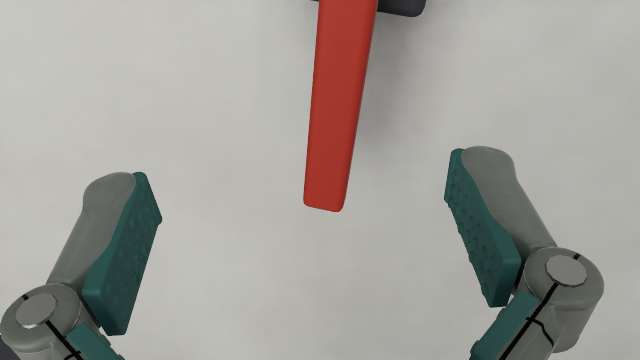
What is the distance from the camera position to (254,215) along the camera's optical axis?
1.205 ft

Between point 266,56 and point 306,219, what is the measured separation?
130 millimetres

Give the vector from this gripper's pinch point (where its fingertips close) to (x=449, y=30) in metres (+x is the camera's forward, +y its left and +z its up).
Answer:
(0.123, -0.068, 0.074)

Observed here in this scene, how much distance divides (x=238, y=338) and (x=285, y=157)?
0.257m

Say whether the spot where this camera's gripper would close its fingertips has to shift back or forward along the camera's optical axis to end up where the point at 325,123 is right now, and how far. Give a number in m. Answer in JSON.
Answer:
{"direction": "forward", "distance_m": 0.104}

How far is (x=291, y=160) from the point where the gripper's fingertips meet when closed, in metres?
0.204

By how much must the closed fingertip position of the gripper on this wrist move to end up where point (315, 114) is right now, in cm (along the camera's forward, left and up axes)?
(10.2, -0.3, 3.0)

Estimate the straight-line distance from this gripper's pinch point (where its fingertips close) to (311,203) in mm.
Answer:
142

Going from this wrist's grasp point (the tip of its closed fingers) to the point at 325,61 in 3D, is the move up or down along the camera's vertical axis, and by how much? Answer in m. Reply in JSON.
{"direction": "up", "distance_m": 0.049}

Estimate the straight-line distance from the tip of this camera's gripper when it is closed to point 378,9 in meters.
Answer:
0.123

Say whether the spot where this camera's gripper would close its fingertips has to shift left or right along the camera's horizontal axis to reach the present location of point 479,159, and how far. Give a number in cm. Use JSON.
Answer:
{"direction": "right", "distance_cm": 4.0}

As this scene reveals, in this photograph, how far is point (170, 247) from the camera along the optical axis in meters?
0.418

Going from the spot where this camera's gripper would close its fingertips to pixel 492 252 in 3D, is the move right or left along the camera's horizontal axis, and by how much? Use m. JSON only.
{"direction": "right", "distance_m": 0.037}

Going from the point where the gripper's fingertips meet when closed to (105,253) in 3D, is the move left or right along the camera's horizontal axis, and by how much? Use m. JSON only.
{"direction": "left", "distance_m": 0.037}

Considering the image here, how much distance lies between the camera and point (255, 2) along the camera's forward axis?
25.5cm

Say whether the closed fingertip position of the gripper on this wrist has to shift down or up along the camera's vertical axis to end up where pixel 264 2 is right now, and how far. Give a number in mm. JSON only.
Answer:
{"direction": "up", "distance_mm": 91}

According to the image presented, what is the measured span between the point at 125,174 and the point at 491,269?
0.265ft

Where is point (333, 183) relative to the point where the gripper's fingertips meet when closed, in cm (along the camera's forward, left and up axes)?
(12.8, -1.1, -0.1)

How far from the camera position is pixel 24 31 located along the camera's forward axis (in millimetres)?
298

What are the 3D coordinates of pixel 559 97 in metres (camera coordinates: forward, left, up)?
(0.255, -0.123, 0.042)
